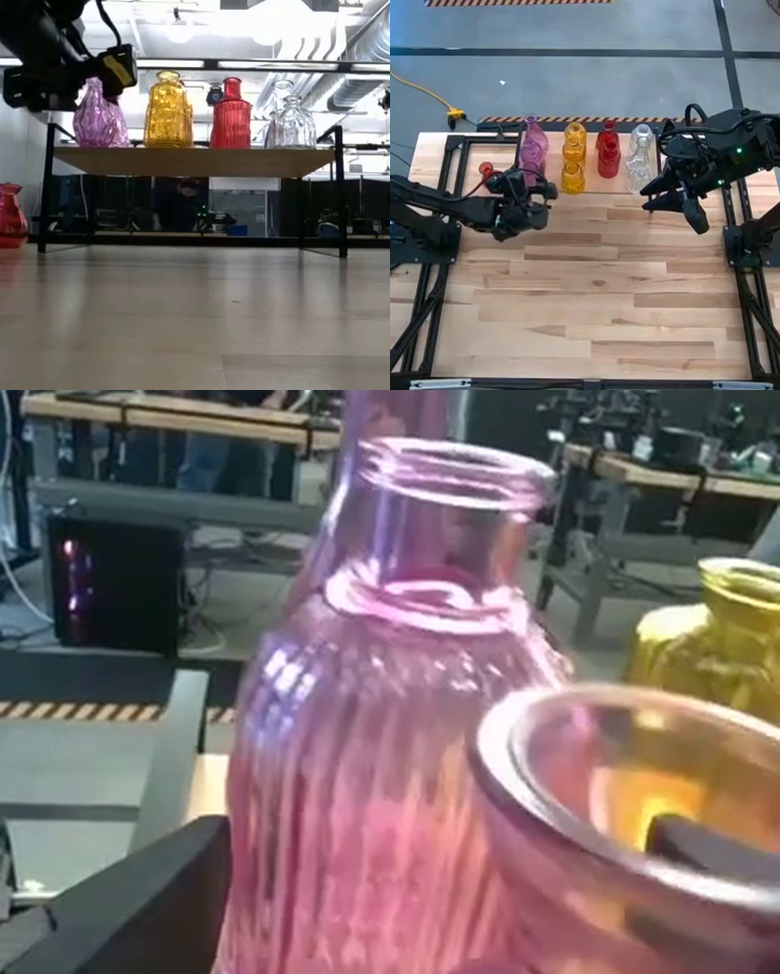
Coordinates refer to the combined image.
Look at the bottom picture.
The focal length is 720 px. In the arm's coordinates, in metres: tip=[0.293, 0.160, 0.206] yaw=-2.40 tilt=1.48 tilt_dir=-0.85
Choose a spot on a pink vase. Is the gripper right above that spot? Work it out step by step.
Pink vase: pixel (641, 919)
Spot straight below the gripper: (446, 851)
Error right in the picture ≈ 0.008 m
Error up in the picture ≈ -0.043 m
Picture right, in the arm's axes = (cos(yaw), sin(yaw)) = (cos(-2.40), sin(-2.40)) = (-0.737, -0.675)
Picture up, in the arm's axes = (-sin(yaw), cos(yaw)) = (0.675, -0.737)
Move = error right × picture right + error up × picture up = 0.008 × (-0.737, -0.675) + (-0.043) × (0.675, -0.737) = (-0.035, 0.026) m
Goal = tip + move = (0.293, 0.160) + (-0.035, 0.026) = (0.258, 0.186) m
Length of the move = √((-0.035)² + 0.026²) = 0.044 m
Lined up (within 0.02 m)? 0.044 ≥ 0.02, so no
